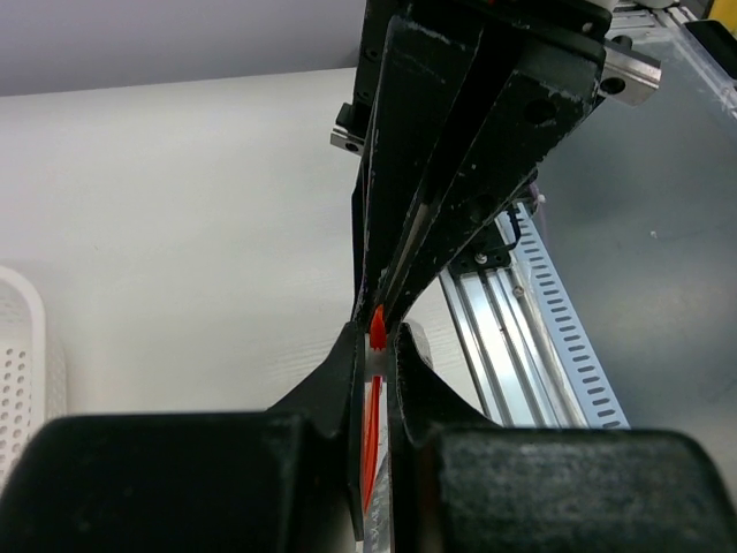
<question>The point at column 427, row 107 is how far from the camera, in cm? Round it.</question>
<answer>roughly 12 centimeters</answer>
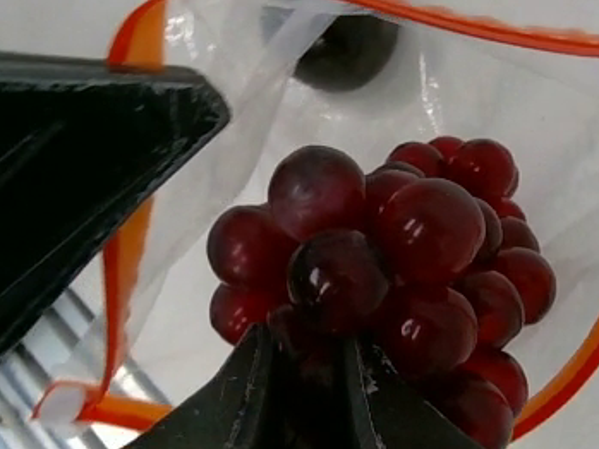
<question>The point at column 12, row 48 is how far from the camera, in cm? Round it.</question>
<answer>roughly 43 centimeters</answer>
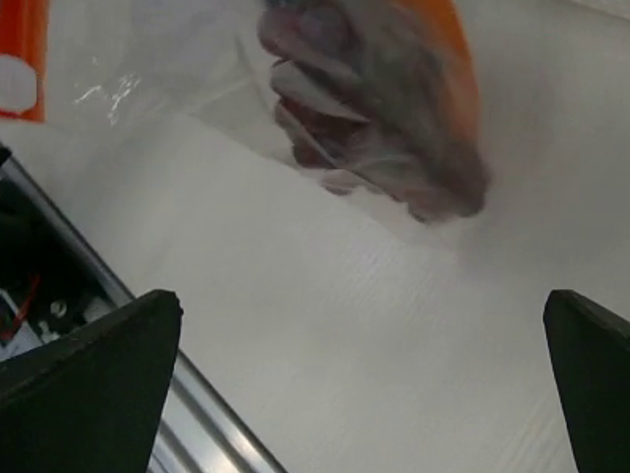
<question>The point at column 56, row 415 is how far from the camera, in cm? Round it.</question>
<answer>roughly 10 centimeters</answer>
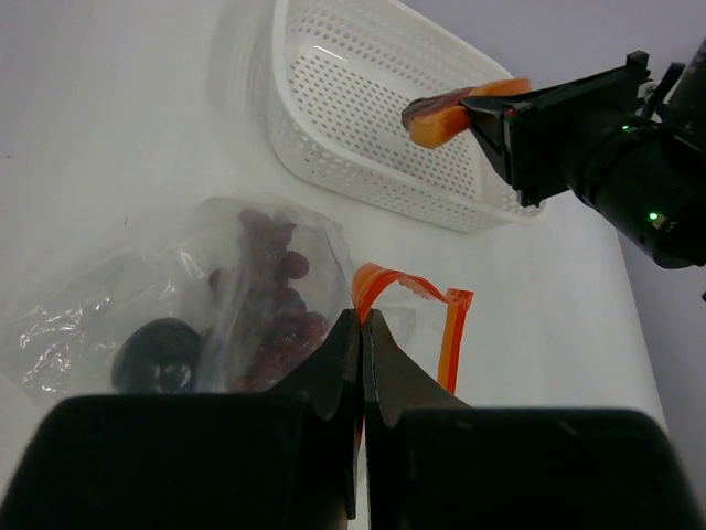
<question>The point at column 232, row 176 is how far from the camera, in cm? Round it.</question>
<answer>roughly 39 centimeters</answer>
